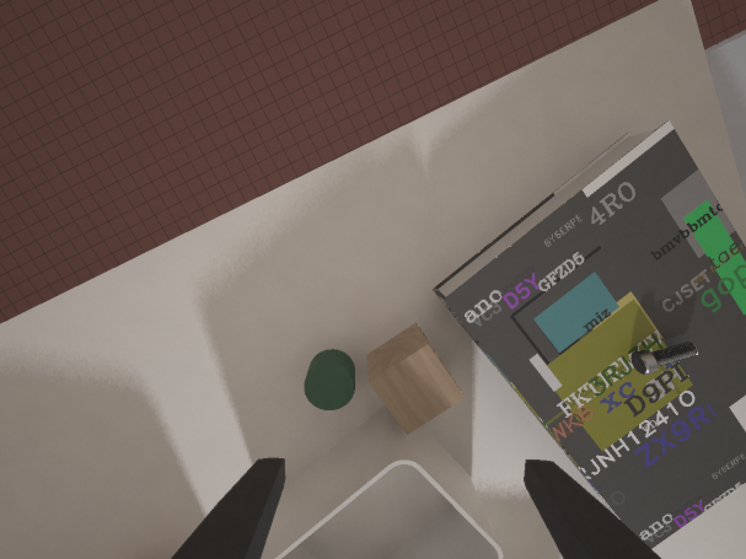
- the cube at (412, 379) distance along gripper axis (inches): 3
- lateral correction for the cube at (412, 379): right
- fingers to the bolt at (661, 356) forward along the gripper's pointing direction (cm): 8
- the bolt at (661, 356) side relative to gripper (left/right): right
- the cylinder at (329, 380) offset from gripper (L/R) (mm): 35 left
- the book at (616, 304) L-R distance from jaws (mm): 123 right
